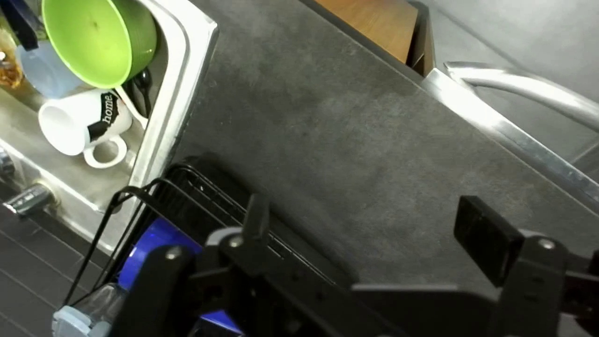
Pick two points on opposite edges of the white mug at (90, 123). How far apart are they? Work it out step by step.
True span ≈ 14.5 cm
Opposite edges: (55, 99), (126, 149)
Span in the image = √((126 − 55)² + (149 − 99)²) = 87 px
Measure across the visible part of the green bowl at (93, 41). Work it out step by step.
True span ≈ 15.2 cm
Opposite edges: (51, 44), (157, 44)
Span in the image = 157 − 51 = 106 px
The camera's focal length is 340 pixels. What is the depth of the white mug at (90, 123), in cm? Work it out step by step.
Depth = focal length × true span / span in the image = 340 × 14.5 / 87 = 56.7 cm
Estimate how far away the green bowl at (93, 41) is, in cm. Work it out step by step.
Depth = focal length × true span / span in the image = 340 × 15.2 / 106 = 48.8 cm
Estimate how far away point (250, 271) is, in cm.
9.6
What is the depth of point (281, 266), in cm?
9.4
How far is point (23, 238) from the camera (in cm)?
65.0
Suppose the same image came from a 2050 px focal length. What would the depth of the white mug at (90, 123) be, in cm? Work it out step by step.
Depth = focal length × true span / span in the image = 2050 × 14.5 / 87 = 341.7 cm
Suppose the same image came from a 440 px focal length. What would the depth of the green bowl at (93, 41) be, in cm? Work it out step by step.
Depth = focal length × true span / span in the image = 440 × 15.2 / 106 = 63.1 cm
